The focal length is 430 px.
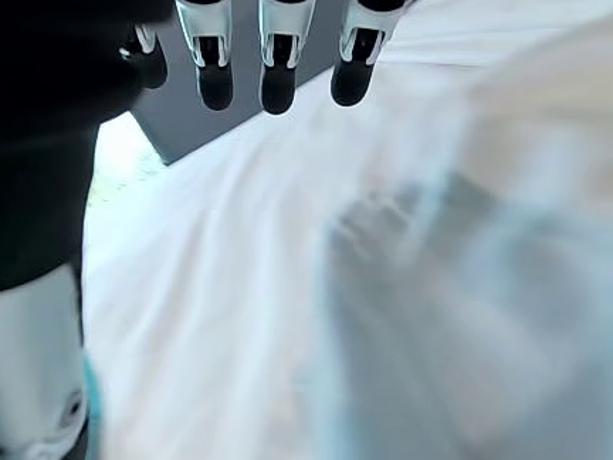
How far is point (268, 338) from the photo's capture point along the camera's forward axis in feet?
0.568

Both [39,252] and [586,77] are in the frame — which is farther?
[586,77]

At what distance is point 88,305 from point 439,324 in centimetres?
28.1

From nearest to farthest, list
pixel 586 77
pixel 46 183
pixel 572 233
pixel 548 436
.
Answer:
pixel 46 183
pixel 548 436
pixel 572 233
pixel 586 77

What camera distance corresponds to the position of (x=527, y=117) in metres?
0.200

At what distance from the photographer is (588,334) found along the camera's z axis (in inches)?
4.45

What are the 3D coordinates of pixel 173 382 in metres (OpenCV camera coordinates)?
(-0.058, 0.066, 0.184)

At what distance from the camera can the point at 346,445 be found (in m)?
0.122

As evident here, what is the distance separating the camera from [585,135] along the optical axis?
0.169 meters

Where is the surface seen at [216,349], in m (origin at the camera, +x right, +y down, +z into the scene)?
(-0.040, 0.053, 0.188)

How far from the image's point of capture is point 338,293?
0.173 meters

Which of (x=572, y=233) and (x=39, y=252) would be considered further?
(x=572, y=233)

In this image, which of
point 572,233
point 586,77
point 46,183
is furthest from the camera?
point 586,77

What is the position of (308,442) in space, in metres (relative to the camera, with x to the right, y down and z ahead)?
(0.000, 0.061, 0.129)

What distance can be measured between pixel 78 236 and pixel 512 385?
10.4 centimetres

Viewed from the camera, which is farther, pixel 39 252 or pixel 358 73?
pixel 358 73

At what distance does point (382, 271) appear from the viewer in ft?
0.557

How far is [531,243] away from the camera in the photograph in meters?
0.143

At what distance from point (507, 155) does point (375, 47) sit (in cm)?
7.5

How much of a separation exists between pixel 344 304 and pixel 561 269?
69mm

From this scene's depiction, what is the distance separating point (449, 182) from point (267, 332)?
0.327 ft

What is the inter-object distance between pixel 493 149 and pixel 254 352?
0.431 feet

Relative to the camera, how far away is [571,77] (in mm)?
206
